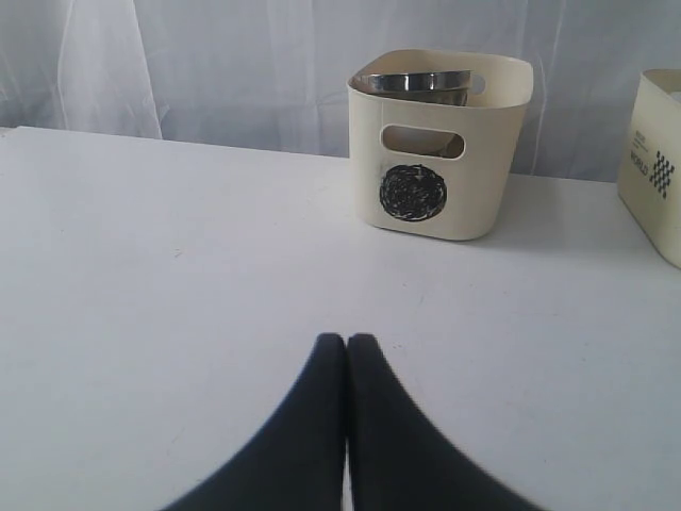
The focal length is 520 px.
(1) Point column 397, row 112 is how far from the camera? In centimeters, please. Round it.
Solution: About 47 cm.
(2) Which is the closer of the two, the circle bin located at column 438, row 160 or point column 268, row 159?
Solution: The circle bin located at column 438, row 160.
(3) From point column 50, row 25, how far is point column 268, row 159? In centimeters, please. Round it.
Solution: About 41 cm.
(4) Check whether point column 411, row 82 lies at a greater depth than point column 567, row 330. True or false?
Solution: True.
(5) Can you tell if point column 50, row 25 is closer to the camera than point column 480, row 260? True or false?
Solution: False.
